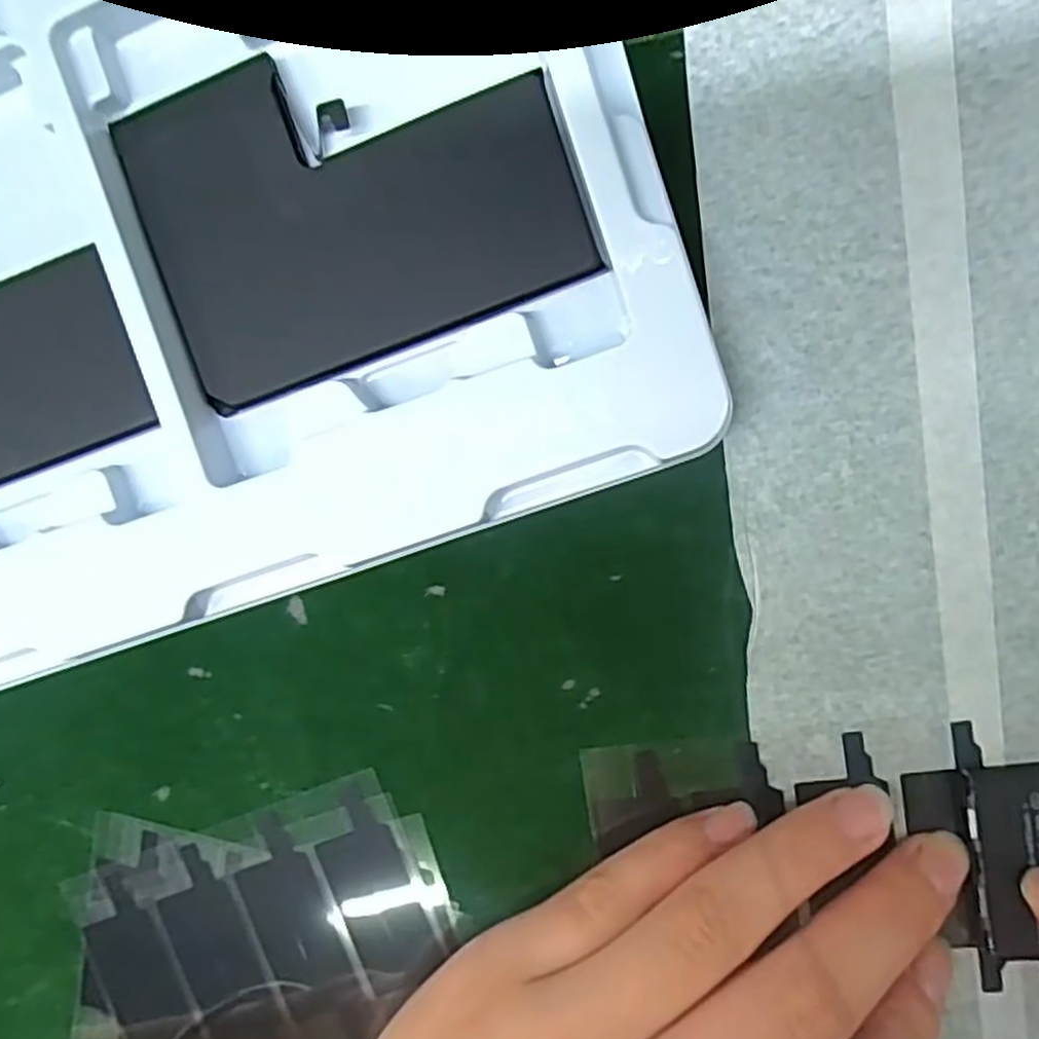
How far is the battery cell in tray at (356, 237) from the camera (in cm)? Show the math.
Edges: (157, 270), (555, 118)
Physical size ≈ 8.9 cm
Apparent size = √((555 - 157)² + (270 - 118)²) = 426 px
Focal length ≈ 790 px
Distance from the camera = focal length · physical size / apparent size = 790 · 8.9 / 426 = 16.5 cm
